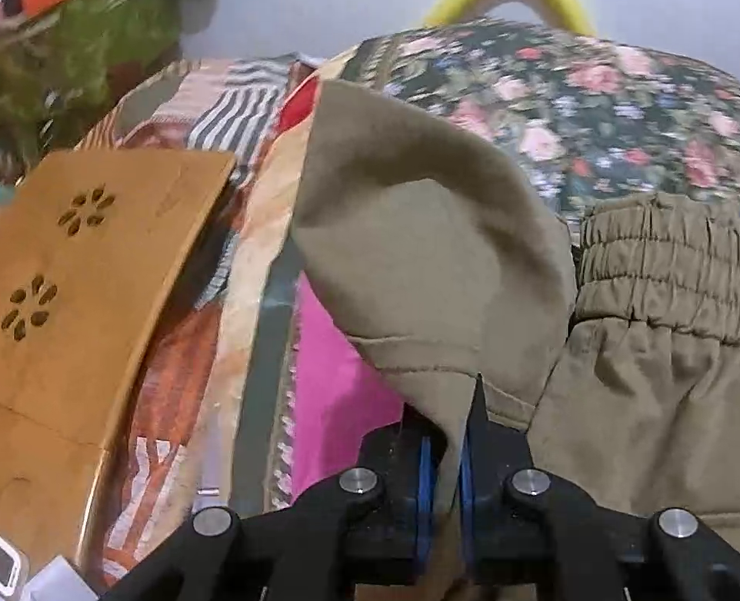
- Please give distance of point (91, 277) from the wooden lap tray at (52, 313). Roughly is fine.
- 6 cm.
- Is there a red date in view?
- No.
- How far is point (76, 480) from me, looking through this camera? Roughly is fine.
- 30 cm.
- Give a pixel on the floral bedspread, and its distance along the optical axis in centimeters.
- (637, 98), 43 cm
